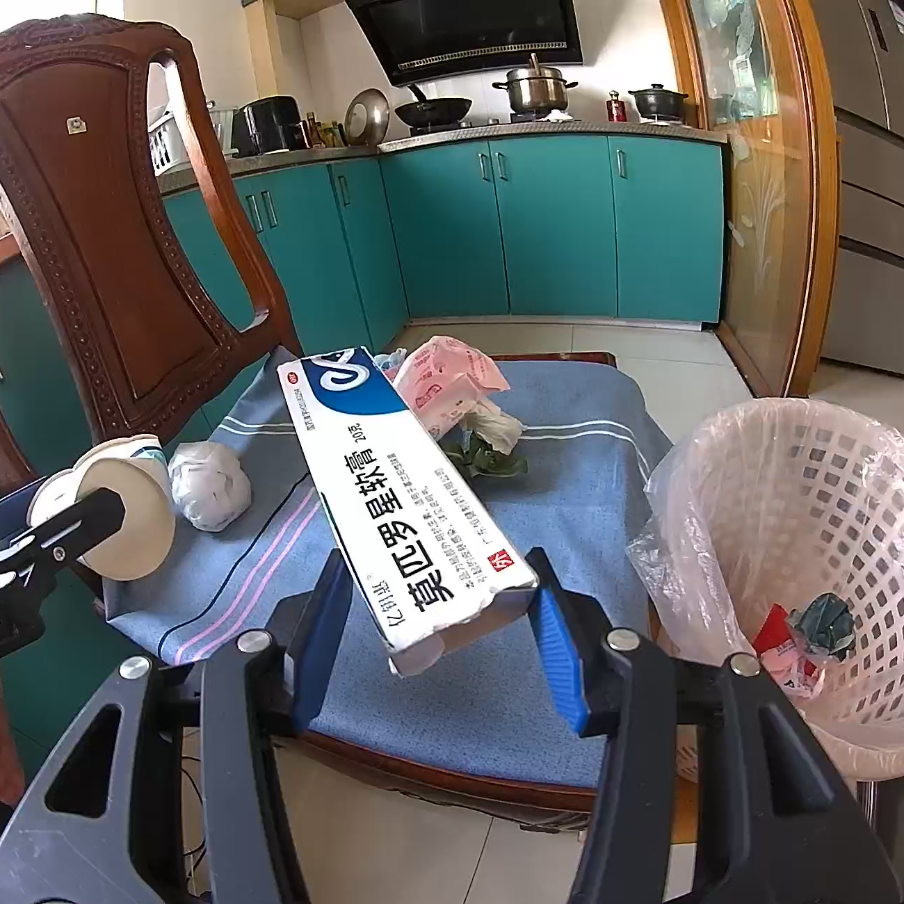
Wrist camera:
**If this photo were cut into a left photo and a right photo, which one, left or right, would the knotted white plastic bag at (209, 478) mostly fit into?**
Left.

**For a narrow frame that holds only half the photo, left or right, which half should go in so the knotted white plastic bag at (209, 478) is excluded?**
Right.

